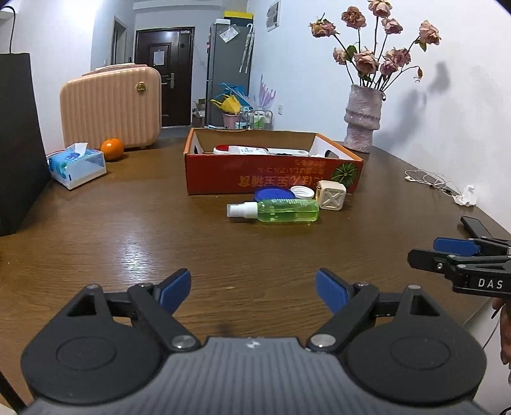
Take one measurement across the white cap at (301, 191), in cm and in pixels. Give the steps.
Real size ~ 4.0 cm
Edge pixels: (291, 191), (314, 193)
Size in the image = sqrt((314 - 291)**2 + (193 - 191)**2) = 23 px
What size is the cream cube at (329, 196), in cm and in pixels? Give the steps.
Real size ~ 4.8 cm
Edge pixels: (328, 210), (332, 181)
Size in the image = sqrt((332 - 328)**2 + (210 - 181)**2) = 29 px
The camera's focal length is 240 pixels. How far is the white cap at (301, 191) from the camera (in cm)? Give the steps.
Depth = focal length * real size / size in the image = 240 * 4.0 / 23 = 41.7 cm
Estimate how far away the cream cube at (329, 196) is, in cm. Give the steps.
Depth = focal length * real size / size in the image = 240 * 4.8 / 29 = 39.7 cm
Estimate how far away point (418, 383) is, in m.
0.035
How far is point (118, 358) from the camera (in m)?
0.046
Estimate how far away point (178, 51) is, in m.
3.669
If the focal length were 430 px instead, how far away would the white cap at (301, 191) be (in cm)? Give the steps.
Depth = focal length * real size / size in the image = 430 * 4.0 / 23 = 74.8 cm
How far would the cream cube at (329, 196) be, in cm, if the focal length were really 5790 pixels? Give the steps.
Depth = focal length * real size / size in the image = 5790 * 4.8 / 29 = 958.3 cm
